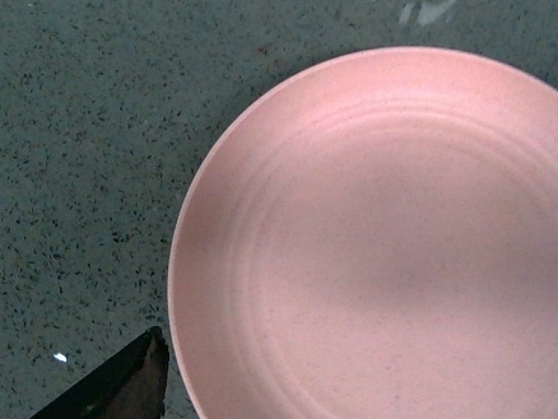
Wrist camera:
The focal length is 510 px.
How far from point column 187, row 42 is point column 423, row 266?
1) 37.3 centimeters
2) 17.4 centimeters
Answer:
2
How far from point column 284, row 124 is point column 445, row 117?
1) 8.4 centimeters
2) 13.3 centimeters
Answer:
1
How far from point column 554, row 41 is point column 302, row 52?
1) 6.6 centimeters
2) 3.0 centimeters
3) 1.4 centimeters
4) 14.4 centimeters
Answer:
4
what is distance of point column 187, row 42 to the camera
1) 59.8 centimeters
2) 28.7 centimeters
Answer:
2
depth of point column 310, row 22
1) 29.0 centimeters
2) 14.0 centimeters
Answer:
1
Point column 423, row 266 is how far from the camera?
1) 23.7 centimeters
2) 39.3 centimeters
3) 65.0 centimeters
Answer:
1
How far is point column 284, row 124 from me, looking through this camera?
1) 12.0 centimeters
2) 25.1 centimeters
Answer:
2
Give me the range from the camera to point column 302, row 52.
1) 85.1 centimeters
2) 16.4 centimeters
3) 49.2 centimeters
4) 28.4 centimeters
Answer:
4
